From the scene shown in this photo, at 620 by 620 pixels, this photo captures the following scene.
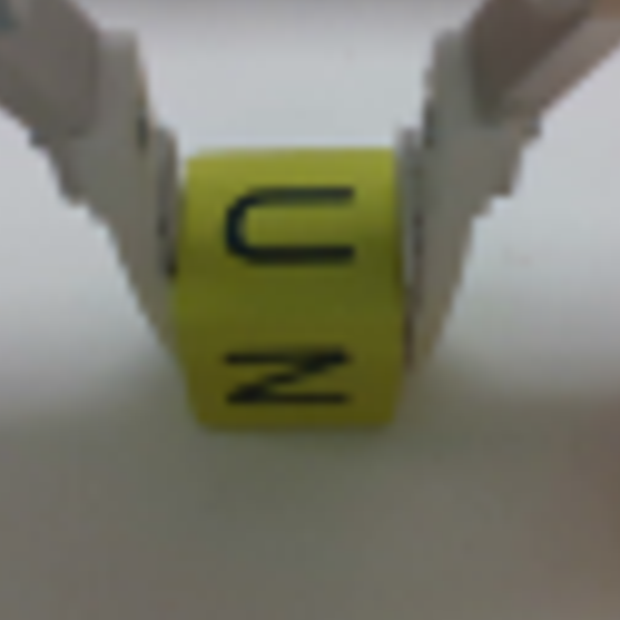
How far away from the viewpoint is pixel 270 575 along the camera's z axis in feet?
0.547

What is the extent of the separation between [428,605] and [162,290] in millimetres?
66

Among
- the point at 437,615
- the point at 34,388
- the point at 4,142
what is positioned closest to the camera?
the point at 437,615

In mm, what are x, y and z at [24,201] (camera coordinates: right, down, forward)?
(-58, -22, 212)

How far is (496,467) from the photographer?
177 millimetres

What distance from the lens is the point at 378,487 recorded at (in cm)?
17.5

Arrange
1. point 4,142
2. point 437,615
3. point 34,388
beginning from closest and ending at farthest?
point 437,615 → point 34,388 → point 4,142

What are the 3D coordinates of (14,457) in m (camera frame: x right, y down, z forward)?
(-0.051, 0.025, 0.179)

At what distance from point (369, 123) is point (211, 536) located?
0.324ft

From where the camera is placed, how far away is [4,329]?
194 millimetres

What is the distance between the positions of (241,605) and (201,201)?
2.55 inches

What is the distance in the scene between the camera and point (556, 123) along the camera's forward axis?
0.224m

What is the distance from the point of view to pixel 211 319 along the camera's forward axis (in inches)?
6.40

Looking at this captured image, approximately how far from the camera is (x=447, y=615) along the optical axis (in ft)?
0.534

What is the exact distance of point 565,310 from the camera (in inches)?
7.69

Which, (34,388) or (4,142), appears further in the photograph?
(4,142)

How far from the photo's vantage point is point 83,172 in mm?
148

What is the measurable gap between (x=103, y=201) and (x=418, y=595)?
78mm

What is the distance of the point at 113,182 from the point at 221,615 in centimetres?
6.9

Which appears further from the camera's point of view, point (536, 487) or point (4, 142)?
point (4, 142)

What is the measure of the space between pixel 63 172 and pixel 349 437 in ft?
0.221

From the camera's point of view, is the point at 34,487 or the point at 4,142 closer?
the point at 34,487

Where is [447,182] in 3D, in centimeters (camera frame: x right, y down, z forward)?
(2.0, -1.8, 14.9)
